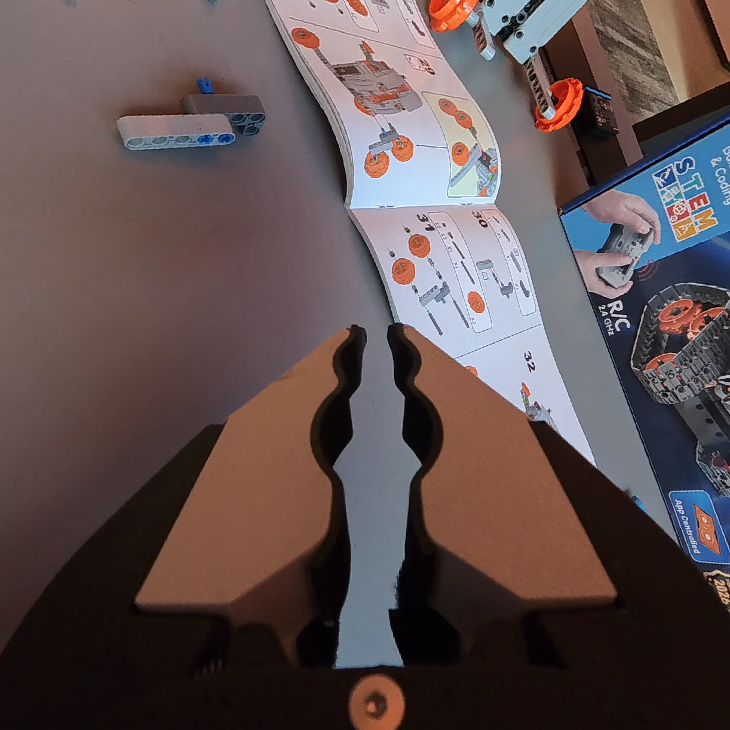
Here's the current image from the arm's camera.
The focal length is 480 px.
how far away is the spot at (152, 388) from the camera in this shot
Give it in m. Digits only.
0.156
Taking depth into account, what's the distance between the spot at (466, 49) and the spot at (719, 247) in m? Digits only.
0.218
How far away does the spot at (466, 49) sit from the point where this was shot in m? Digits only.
0.345
